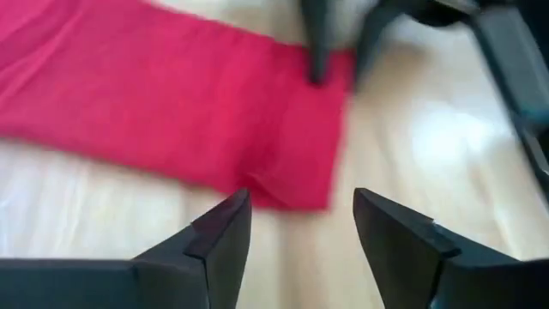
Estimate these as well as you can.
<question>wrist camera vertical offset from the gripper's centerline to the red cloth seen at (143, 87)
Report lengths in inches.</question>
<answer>Up: 1.5 inches.</answer>
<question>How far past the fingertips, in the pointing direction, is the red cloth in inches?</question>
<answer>2.9 inches.</answer>
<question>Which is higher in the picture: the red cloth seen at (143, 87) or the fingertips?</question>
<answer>The red cloth seen at (143, 87).</answer>
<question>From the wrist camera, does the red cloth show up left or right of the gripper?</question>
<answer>Left.</answer>
